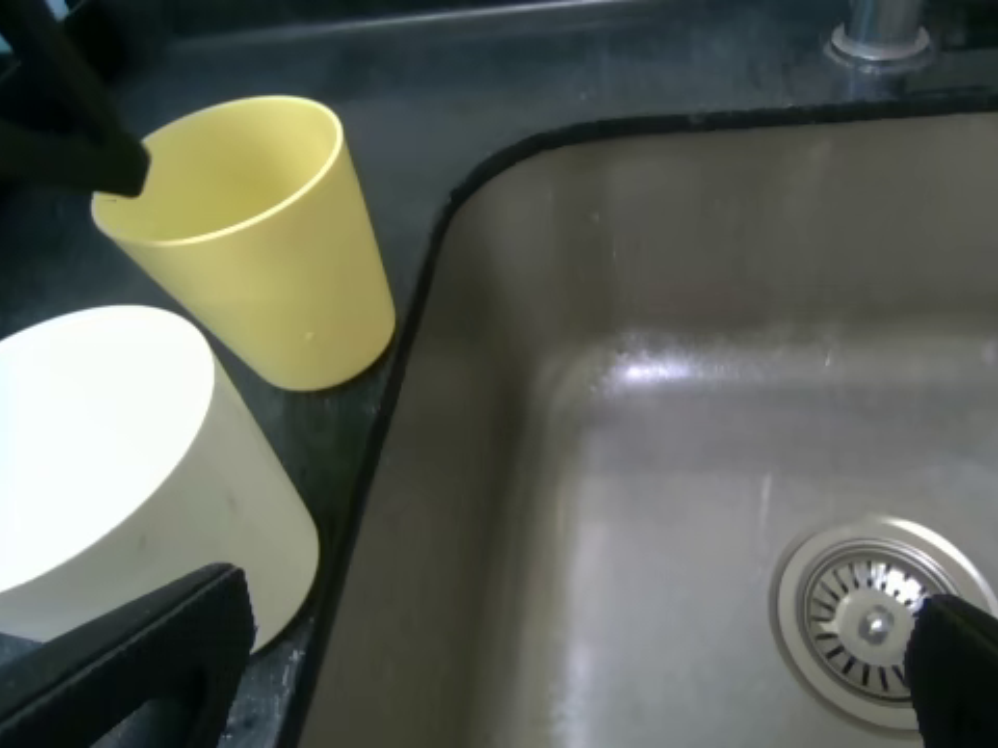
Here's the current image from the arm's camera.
- Quick check: is the yellow cup at (246, 231) to the right of the end effector? (yes/no)
= No
- If the robot picked up the drain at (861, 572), which way would it have to carry it in the image to reach the yellow cup at (246, 231), down or up?
= up
- Should the robot move its gripper left or right to get away from the white cup at (104, 481)?
= right
- If the robot picked up the drain, would it need to carry it left or right to reach the yellow cup at (246, 231)?
= left
